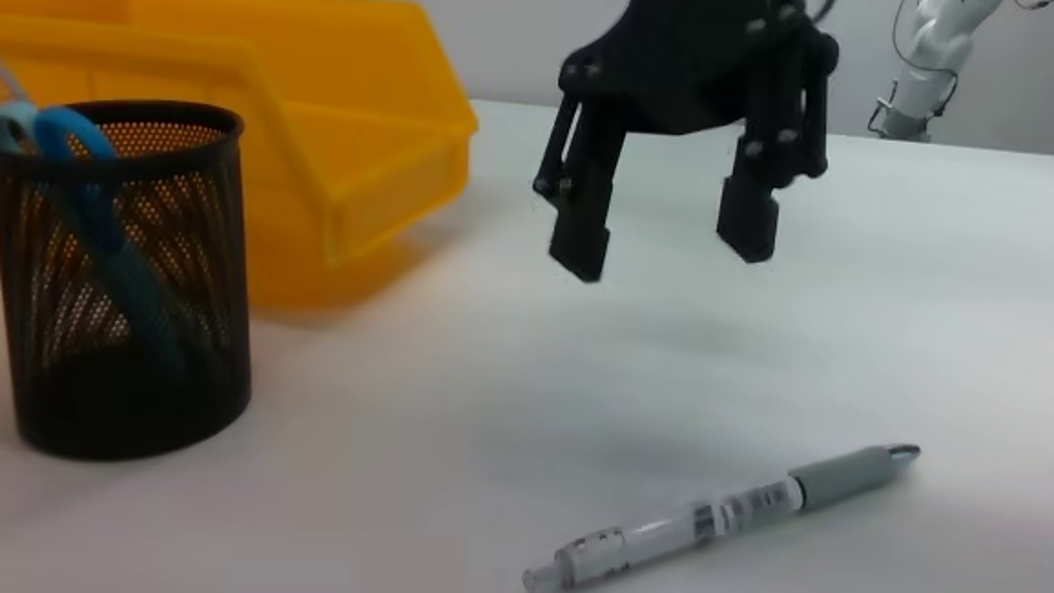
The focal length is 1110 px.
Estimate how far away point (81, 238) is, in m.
0.35
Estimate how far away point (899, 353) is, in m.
0.47
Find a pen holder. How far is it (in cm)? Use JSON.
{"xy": [123, 272], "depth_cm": 35.9}
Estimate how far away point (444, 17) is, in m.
0.90
